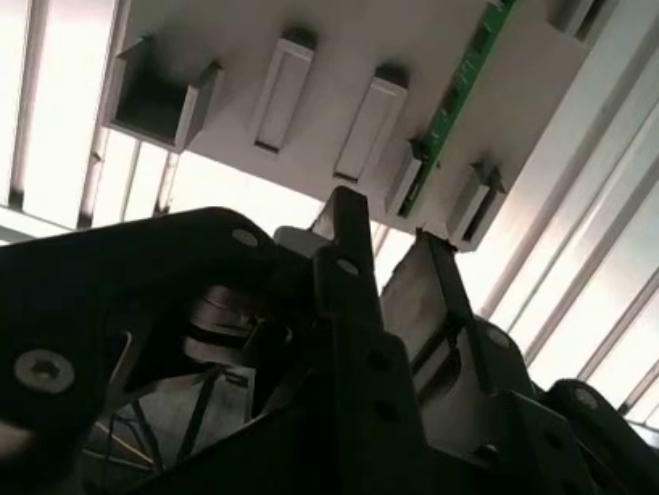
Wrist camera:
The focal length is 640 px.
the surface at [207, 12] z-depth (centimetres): 30
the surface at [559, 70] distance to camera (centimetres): 30
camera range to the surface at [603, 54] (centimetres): 31
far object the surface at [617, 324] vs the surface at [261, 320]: surface at [617, 324]
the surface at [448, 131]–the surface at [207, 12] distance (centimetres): 13
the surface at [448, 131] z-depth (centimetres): 30
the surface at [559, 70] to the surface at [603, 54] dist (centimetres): 2
